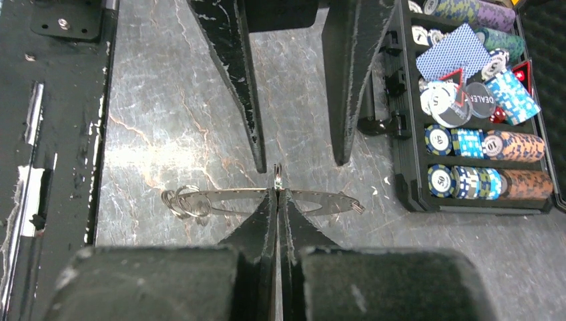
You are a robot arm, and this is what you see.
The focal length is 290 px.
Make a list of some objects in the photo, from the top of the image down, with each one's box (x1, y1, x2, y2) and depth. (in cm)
- blue playing card: [416, 23, 490, 81]; 38.4 cm
- poker chip: [412, 25, 429, 46]; 40.7 cm
- poker chip: [427, 29, 445, 46]; 41.1 cm
- poker chip: [481, 49, 509, 81]; 39.9 cm
- poker chip: [485, 69, 541, 125]; 38.1 cm
- poker chip: [427, 81, 472, 128]; 36.3 cm
- poker chip: [465, 82, 497, 118]; 38.3 cm
- poker chip: [420, 87, 432, 116]; 37.0 cm
- red dice: [489, 106, 506, 123]; 38.6 cm
- poker chip: [425, 124, 452, 156]; 35.6 cm
- poker chip: [482, 130, 545, 163]; 36.9 cm
- poker chip: [428, 165, 455, 198]; 34.8 cm
- poker chip: [451, 166, 479, 199]; 33.9 cm
- poker chip: [485, 169, 502, 200]; 34.6 cm

